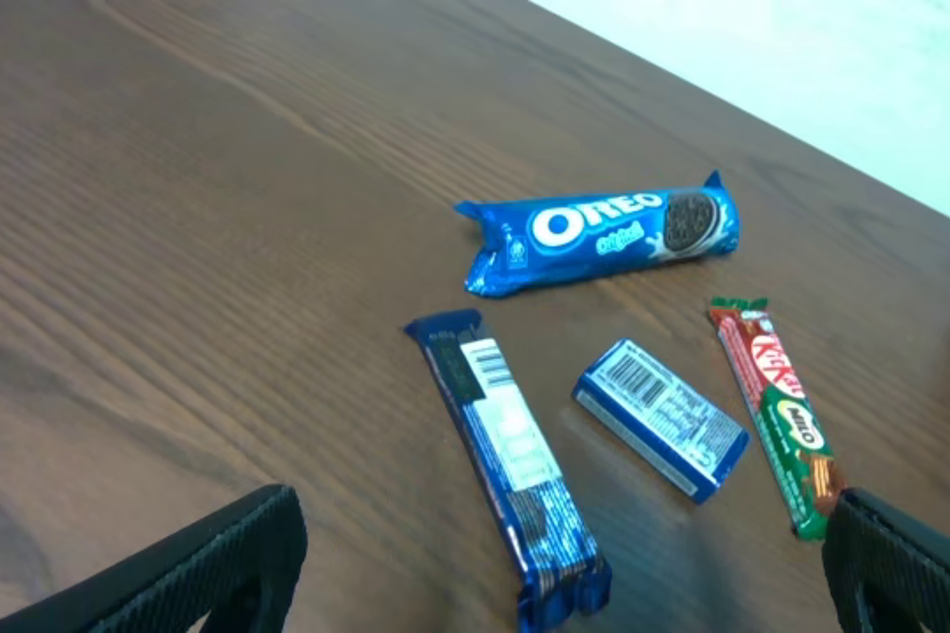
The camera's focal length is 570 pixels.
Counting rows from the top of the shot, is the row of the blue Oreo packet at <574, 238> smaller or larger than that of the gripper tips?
Smaller.
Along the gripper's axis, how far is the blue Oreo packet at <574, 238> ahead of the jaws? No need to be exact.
Approx. 0.22 metres.
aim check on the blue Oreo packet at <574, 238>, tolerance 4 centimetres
yes
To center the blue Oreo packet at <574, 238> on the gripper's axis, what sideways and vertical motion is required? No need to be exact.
Right by 0.01 metres, then down by 0.02 metres.
